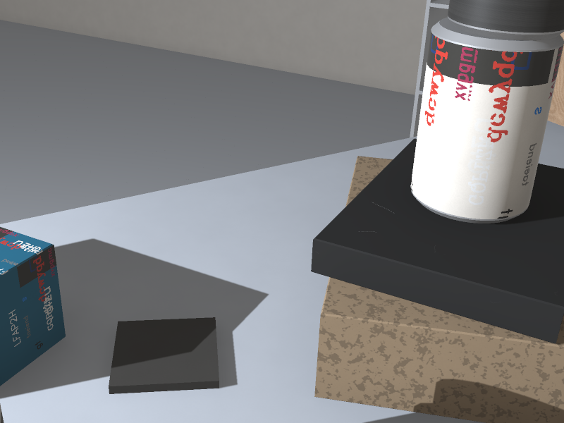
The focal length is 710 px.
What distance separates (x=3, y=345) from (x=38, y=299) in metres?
0.032

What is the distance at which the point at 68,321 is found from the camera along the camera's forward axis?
18.08 inches

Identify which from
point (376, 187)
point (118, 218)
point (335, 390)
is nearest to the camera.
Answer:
point (335, 390)

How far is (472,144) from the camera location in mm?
402

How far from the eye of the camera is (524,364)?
36.8 cm

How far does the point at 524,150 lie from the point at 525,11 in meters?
0.080

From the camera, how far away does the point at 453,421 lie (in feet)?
1.280

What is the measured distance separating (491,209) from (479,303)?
0.072m

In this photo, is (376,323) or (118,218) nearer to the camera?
(376,323)

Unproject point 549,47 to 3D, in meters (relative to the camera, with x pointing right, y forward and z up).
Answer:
(0.144, 0.381, 0.088)

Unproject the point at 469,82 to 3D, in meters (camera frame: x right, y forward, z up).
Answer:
(0.103, 0.389, 0.071)

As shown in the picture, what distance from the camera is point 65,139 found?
258.9 cm

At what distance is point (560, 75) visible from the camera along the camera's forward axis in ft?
2.688

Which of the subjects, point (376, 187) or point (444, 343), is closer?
point (444, 343)

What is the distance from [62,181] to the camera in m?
2.265

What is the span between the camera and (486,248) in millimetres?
400

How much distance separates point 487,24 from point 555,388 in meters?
0.195
